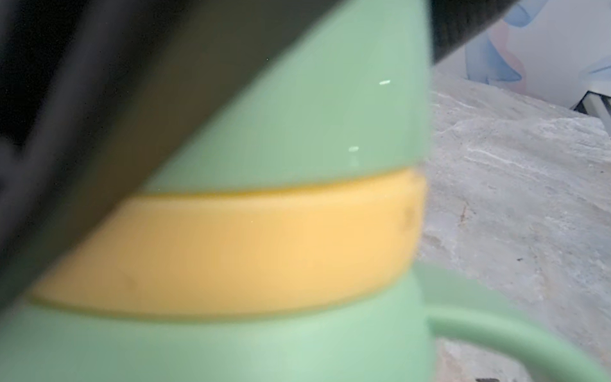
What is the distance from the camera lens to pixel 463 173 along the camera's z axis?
14.01 inches

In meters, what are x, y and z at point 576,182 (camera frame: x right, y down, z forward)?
(0.190, -0.004, 0.383)

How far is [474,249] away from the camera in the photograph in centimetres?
29.2

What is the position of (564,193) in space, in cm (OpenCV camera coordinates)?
(17.4, 0.3, 36.6)

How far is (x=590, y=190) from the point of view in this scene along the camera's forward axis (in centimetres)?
37.9

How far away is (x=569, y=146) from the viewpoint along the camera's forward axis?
43.0cm

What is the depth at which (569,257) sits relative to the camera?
12.22 inches

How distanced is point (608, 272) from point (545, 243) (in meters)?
0.033

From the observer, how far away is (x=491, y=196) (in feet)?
1.119

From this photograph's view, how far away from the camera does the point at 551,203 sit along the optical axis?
35.2cm

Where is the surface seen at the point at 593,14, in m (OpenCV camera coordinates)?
(0.268, -0.160, 0.520)

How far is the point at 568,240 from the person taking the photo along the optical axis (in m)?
0.323

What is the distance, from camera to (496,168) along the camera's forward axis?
1.220 feet
